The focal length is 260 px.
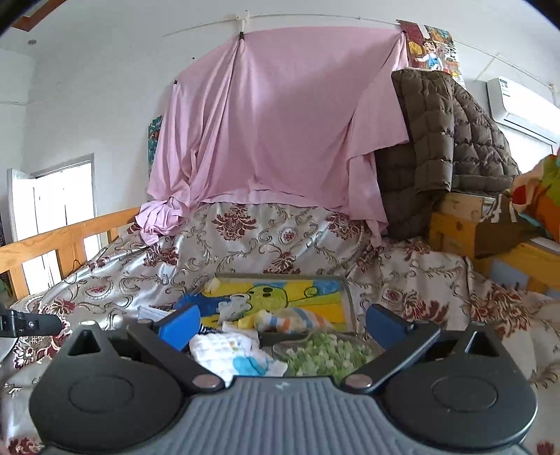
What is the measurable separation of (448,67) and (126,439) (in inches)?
70.04

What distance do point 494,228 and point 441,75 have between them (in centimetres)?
67.7

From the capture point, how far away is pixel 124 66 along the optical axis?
1175 millimetres

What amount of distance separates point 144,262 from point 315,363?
55.9 centimetres

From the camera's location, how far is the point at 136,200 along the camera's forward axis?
1355mm

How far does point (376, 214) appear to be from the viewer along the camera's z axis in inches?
33.67

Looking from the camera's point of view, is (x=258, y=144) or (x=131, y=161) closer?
(x=258, y=144)

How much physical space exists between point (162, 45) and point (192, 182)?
99.7 centimetres

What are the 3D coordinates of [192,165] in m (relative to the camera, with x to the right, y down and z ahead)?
(-0.452, -0.383, 1.194)

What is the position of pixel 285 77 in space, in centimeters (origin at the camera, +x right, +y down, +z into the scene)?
(1.0, -83.9, 113.0)

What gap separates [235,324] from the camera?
1.441ft

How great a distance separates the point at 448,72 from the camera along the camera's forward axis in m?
1.038

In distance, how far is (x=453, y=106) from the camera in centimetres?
64.9

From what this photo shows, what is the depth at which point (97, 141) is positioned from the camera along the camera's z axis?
130.0cm

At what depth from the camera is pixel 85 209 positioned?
4.638 ft

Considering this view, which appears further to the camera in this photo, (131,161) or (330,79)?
(131,161)

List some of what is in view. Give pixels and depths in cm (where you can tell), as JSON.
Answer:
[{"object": "white cloth", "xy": [224, 350], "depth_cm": 31.5}, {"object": "cartoon-printed tray", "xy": [345, 291]}]
